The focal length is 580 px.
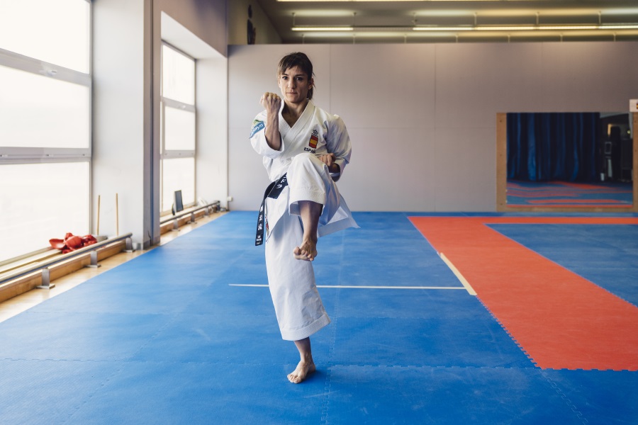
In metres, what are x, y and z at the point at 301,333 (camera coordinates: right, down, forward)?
(-0.07, 0.51, 2.45)

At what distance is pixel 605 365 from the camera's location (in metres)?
2.71

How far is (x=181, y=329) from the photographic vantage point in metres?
3.26

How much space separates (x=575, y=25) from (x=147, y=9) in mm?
9617

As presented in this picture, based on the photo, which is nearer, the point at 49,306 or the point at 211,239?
the point at 49,306

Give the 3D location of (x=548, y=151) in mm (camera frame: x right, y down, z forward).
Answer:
(4044, -1069, 10219)

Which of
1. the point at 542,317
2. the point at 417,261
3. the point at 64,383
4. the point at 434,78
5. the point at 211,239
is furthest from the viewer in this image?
the point at 434,78

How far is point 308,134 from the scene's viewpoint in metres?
2.45

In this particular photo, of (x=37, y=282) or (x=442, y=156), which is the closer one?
(x=37, y=282)

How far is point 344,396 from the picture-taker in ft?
7.78

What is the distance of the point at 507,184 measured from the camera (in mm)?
10016

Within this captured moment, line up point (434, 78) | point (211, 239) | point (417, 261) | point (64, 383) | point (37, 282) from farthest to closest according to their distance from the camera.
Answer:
1. point (434, 78)
2. point (211, 239)
3. point (417, 261)
4. point (37, 282)
5. point (64, 383)

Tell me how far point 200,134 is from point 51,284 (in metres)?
5.95

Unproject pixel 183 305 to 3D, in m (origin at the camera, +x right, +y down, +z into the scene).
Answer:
(-0.89, 0.61, 3.79)

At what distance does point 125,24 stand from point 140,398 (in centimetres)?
457

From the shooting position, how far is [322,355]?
2879 millimetres

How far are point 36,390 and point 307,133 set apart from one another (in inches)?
60.9

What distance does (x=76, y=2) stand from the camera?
5602mm

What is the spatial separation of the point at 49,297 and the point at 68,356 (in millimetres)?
1380

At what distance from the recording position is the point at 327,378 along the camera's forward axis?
8.42ft

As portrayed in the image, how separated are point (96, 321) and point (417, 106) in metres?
7.58

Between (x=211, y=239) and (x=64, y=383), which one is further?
(x=211, y=239)

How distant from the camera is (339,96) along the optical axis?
9938 millimetres
